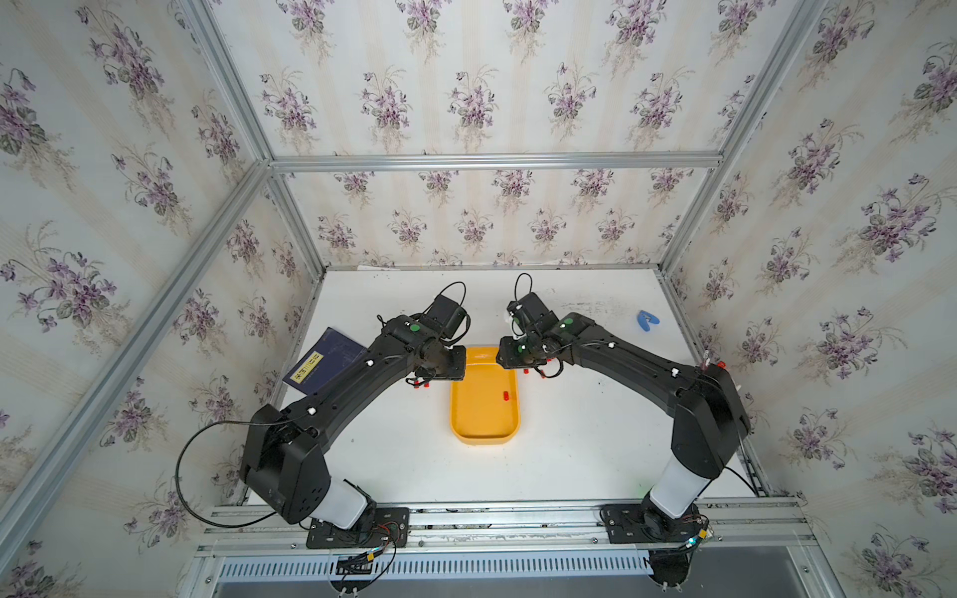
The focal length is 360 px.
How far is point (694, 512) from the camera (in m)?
0.76
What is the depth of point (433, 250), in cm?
121.7
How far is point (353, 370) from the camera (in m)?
0.50
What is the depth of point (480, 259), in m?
1.24
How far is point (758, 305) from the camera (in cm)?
89.0
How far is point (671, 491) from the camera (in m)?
0.60
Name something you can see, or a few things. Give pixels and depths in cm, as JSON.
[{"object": "aluminium mounting rail", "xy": [743, 524], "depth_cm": 76.5}, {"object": "blue plastic clip", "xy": [645, 318], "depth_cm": 108.3}]
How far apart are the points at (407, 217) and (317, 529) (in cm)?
82.8
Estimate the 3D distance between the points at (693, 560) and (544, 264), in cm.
86.9
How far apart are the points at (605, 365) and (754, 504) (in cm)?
57.4
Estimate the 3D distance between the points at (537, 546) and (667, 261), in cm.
95.9
